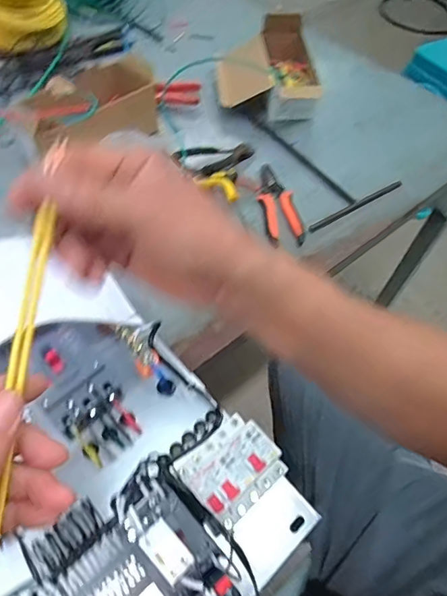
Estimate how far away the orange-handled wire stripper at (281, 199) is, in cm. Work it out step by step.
Edge pixels: (268, 164), (298, 246)
Actual span ≈ 13.6 cm
Apparent span = √((298 - 268)² + (246 - 164)²) = 87 px
Focal length ≈ 450 px
Distance from the camera = focal length × actual span / apparent span = 450 × 13.6 / 87 = 70.3 cm
